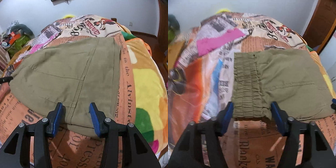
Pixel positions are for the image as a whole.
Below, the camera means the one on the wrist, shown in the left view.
(1) Judging by depth only, is pixel (84, 95) nearer to the viewer than the pants at (67, 72)? Return a boolean.
Solution: true
(2) Judging by depth only, is pixel (32, 71) nearer to the viewer than pixel (52, 145)? Return a boolean.
Solution: false
(3) Judging by depth only, is pixel (120, 55) nearer to the viewer than pixel (71, 79)? Return a boolean.
Solution: false
